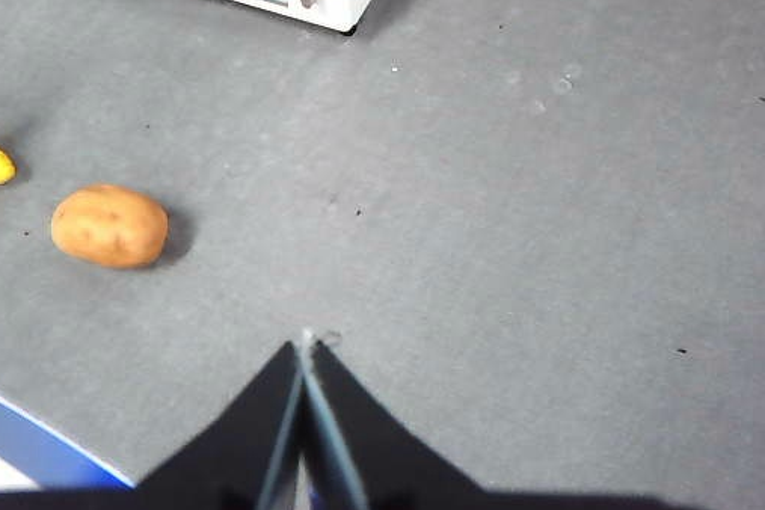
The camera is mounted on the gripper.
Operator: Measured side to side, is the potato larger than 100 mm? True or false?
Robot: False
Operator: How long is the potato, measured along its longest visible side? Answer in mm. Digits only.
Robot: 86
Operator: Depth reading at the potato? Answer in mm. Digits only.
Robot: 503
